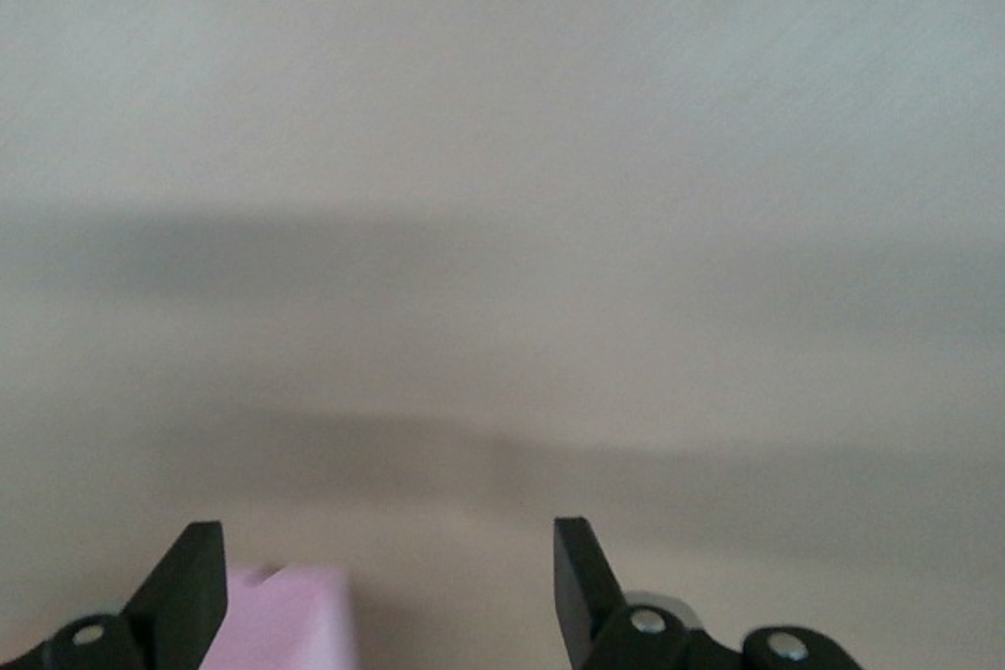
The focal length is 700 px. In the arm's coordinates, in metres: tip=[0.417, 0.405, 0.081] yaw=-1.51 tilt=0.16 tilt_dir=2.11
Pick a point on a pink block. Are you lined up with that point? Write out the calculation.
Pink block: pixel (282, 654)
Going straight down, the gripper lands at: (437, 408)
Gap right in the image ≈ -0.045 m
Gap up in the image ≈ -0.068 m
Image right, in the arm's axes = (cos(yaw), sin(yaw)) = (cos(-1.51), sin(-1.51)) = (0.061, -0.998)
Image up, in the arm's axes = (-sin(yaw), cos(yaw)) = (0.998, 0.061)
Move = gap right · image right + gap up · image up = -0.045 · (0.061, -0.998) + (-0.068) · (0.998, 0.061) = (-0.071, 0.041) m
New position = tip + move = (0.417, 0.405) + (-0.071, 0.041) = (0.346, 0.446) m
Distance to move = √((-0.071)² + 0.041²) = 0.082 m
Lined up (within 0.02 m)? 0.082 ≥ 0.02, so no
